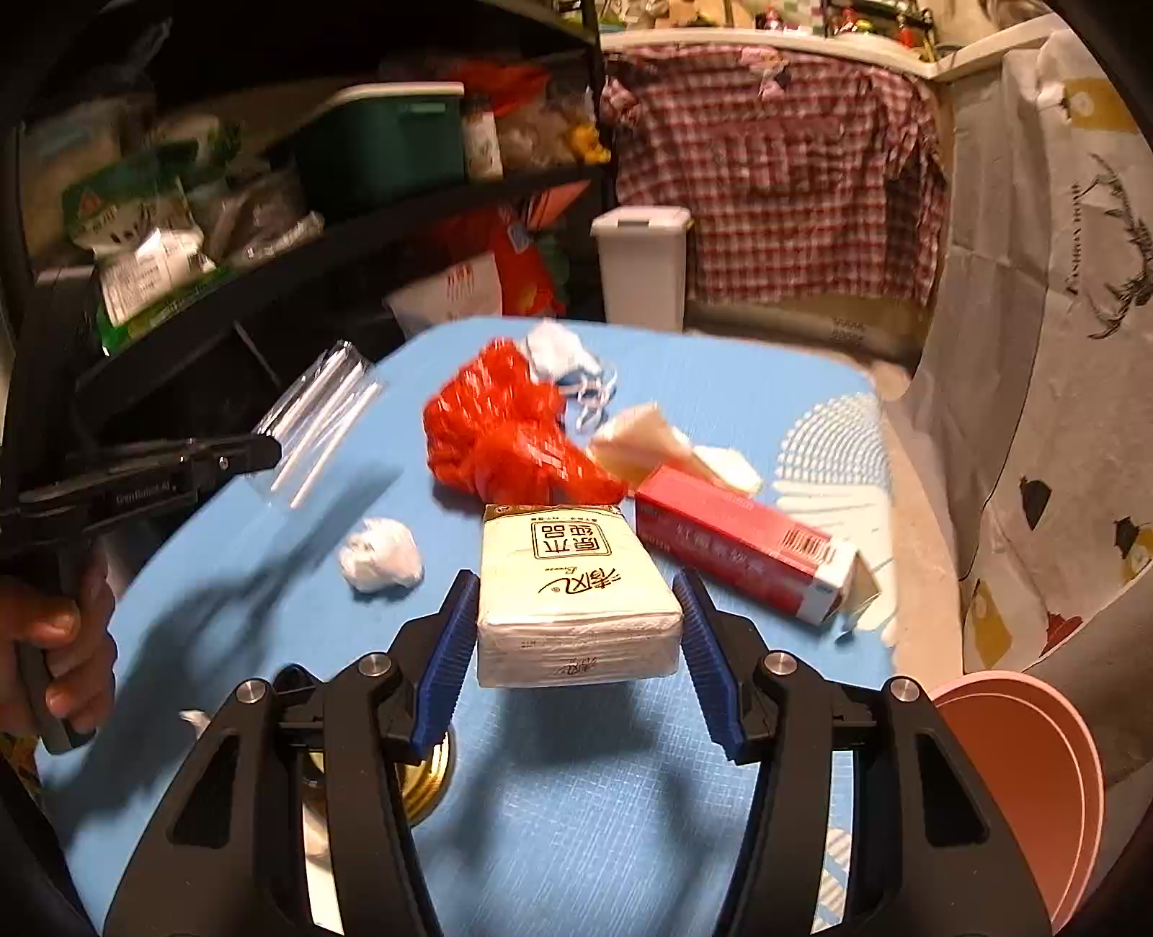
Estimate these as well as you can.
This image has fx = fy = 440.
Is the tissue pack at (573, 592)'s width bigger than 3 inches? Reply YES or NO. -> NO.
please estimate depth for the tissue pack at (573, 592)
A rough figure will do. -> 4 inches.
